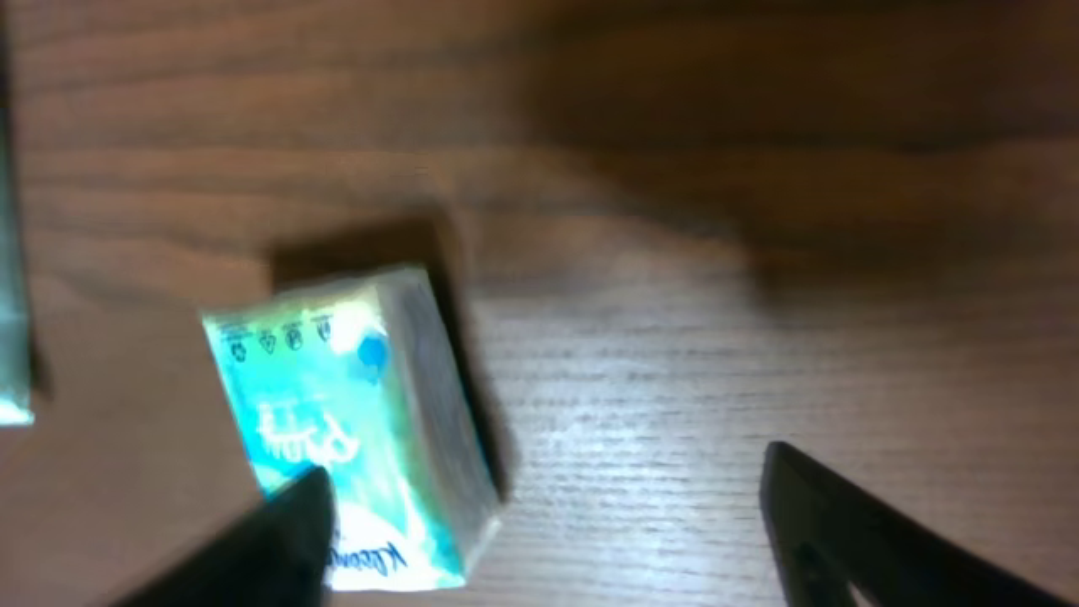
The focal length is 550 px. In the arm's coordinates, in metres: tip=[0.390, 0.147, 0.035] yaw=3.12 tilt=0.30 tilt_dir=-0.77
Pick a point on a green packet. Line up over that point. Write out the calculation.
Green packet: at (331, 354)
Where the gripper would land: (574, 401)
Error right in the picture ≈ -0.048 m
Error up in the picture ≈ 0.018 m
Picture right, in the arm's axes = (cos(yaw), sin(yaw)) = (cos(3.12), sin(3.12)) = (-1.000, 0.022)
Picture up, in the arm's axes = (-sin(yaw), cos(yaw)) = (-0.022, -1.000)
Move = error right × picture right + error up × picture up = -0.048 × (-1.000, 0.022) + 0.018 × (-0.022, -1.000) = (0.048, -0.019) m
Target = tip + move = (0.390, 0.147) + (0.048, -0.019) = (0.438, 0.128) m
Length of the move = √(0.048² + (-0.019)²) = 0.052 m
Lined up before moving (within 0.02 m)? 0.052 ≥ 0.02, so no
